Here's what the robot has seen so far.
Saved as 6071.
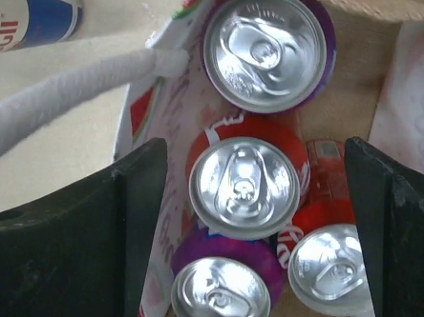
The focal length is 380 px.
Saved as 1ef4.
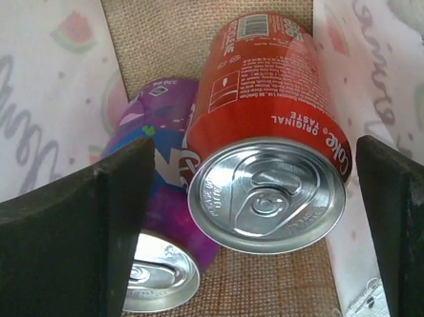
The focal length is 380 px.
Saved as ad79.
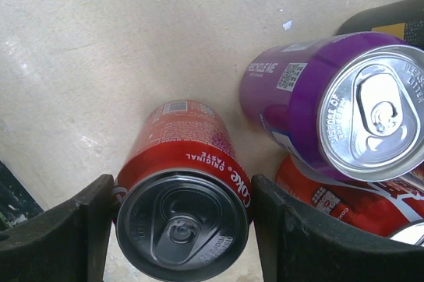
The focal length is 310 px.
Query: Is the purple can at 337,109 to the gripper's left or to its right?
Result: Right
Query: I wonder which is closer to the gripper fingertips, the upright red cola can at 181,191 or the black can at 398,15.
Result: The upright red cola can
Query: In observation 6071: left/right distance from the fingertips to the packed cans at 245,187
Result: Left 0.5 centimetres
